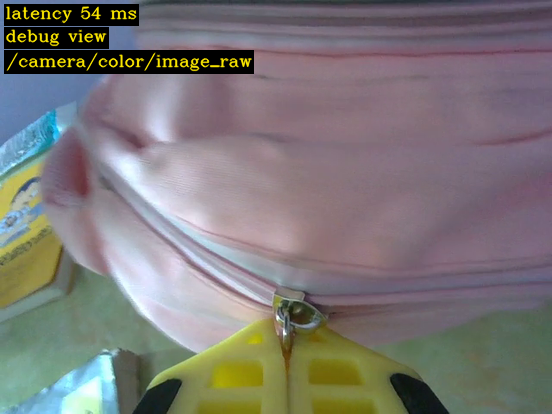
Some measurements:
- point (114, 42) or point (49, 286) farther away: point (114, 42)
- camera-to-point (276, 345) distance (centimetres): 7.7
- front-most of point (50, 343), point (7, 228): point (50, 343)
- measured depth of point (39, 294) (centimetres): 27.7
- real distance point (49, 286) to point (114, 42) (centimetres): 46.2
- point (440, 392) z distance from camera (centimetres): 15.9
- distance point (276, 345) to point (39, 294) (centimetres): 28.6
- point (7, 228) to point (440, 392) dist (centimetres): 42.0
